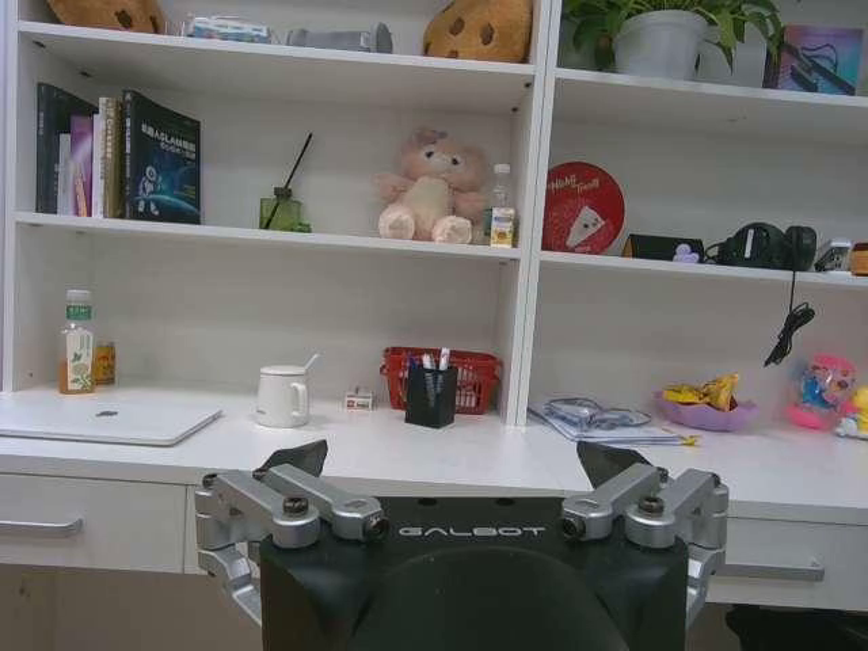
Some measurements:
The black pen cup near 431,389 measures 9.1 cm across.
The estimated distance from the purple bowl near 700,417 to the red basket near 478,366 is 48.1 cm.
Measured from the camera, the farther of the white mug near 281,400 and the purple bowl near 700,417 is the purple bowl.
